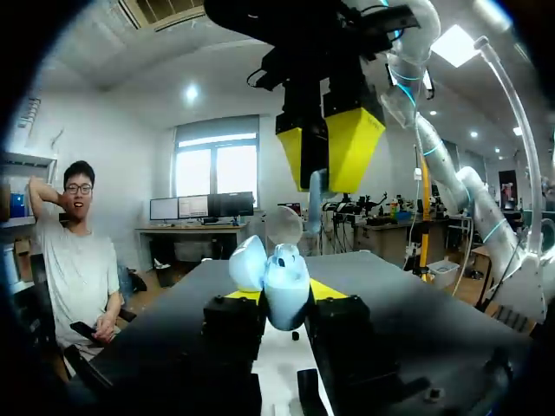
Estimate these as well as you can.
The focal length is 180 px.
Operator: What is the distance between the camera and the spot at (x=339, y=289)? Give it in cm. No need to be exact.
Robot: 41 cm
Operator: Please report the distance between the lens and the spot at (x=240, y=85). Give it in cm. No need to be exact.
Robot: 197 cm
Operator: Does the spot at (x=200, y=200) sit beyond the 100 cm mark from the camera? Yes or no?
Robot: yes
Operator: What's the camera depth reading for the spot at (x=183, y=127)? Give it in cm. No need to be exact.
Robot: 271 cm
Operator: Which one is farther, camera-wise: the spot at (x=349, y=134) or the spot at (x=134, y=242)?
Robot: the spot at (x=134, y=242)
